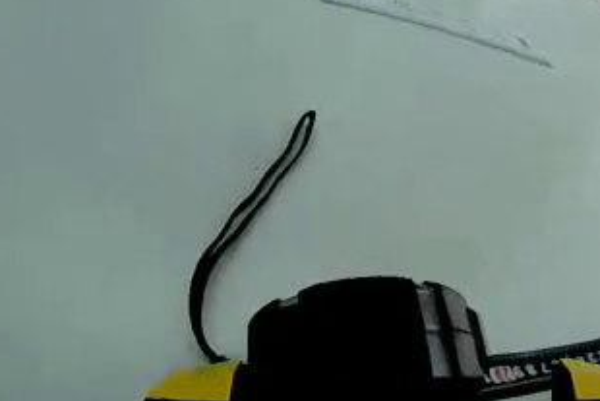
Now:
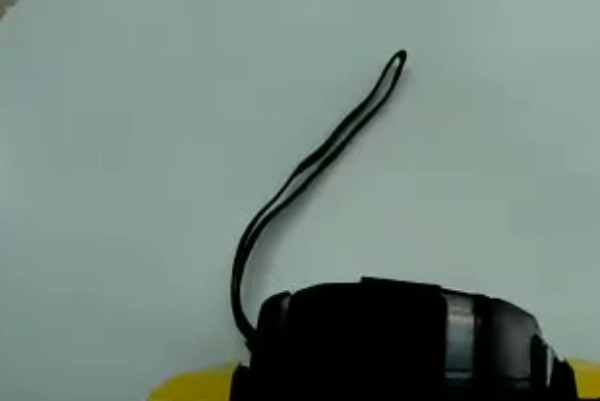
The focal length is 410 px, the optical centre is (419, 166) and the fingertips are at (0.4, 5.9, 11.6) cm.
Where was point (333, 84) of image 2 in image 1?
[238, 141]
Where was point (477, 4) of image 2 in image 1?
[367, 70]
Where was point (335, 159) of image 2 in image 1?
[264, 204]
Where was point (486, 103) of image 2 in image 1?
[385, 158]
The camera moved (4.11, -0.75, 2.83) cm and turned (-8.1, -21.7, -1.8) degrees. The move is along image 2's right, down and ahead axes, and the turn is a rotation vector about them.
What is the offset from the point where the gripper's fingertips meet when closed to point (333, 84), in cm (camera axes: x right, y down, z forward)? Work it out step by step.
In image 1: (238, 141)
Lens distortion: too large to triangulate
Estimated depth ≈ 22.9 cm
Right of the camera ≈ -4.9 cm
Down from the camera ≈ -4.7 cm
Offset = (right, down, depth) - fingertips = (-4.9, -4.7, 22.9) - (0.4, 5.9, 11.6) = (-5.3, -10.6, 11.3) cm
If I closed now, would that point be between the fingertips? no
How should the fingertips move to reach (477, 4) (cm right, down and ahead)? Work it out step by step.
In image 1: (367, 70)
Lens distortion: too large to triangulate
Estimated depth ≈ 27.8 cm
Right of the camera ≈ 4.2 cm
Down from the camera ≈ -11.7 cm
Offset = (right, down, depth) - fingertips = (4.2, -11.7, 27.8) - (0.4, 5.9, 11.6) = (3.8, -17.6, 16.2) cm
If I closed now, would that point be between the fingertips? no
